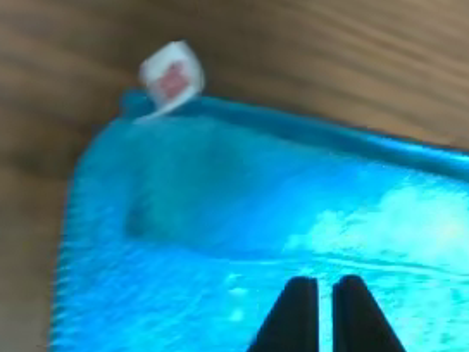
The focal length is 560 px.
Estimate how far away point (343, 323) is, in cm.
7.4
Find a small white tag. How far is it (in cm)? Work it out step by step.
Position in the image: (171, 76)
Edge pixels: (146, 90), (197, 61)
Apparent size = √((197 − 146)² + (90 − 61)²) = 59 px
Physical size ≈ 1.8 cm
Distance from the camera = focal length × physical size / apparent size = 560 × 1.8 / 59 = 17.1 cm
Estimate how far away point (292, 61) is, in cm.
19.9
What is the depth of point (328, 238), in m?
0.191
